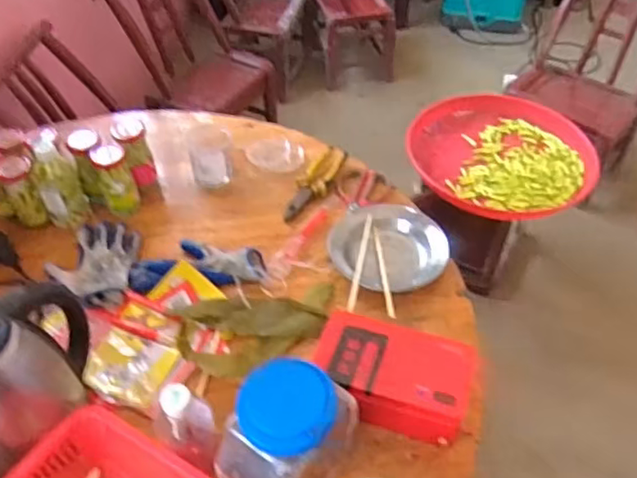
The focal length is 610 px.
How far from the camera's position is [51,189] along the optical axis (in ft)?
3.28

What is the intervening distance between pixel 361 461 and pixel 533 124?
1.17m

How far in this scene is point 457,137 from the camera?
5.284ft

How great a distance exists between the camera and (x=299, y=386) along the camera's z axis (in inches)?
26.13

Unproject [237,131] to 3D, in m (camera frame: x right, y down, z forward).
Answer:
(-0.159, -0.213, 1.201)

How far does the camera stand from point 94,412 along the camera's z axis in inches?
29.16

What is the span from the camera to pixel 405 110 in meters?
2.48

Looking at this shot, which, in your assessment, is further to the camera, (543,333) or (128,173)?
(543,333)

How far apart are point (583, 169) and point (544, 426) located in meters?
0.62

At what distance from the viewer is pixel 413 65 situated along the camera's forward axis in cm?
239.0

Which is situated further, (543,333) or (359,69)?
(359,69)

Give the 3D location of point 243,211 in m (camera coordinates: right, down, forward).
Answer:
(-0.135, -0.050, 1.100)

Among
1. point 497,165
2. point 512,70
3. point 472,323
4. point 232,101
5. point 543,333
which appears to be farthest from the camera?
point 512,70

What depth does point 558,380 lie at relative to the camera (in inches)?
60.82

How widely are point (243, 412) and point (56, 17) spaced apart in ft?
4.53

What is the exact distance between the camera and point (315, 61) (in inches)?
97.12

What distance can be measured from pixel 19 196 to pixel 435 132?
1057 mm

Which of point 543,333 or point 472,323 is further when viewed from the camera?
point 543,333

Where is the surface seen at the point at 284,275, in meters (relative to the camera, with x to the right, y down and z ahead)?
(-0.055, 0.058, 0.977)

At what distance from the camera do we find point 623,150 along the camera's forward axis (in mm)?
1894

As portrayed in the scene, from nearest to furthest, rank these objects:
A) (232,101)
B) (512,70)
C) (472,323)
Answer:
(472,323) < (232,101) < (512,70)

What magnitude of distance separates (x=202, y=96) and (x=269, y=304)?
4.192ft

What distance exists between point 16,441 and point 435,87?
205.4cm
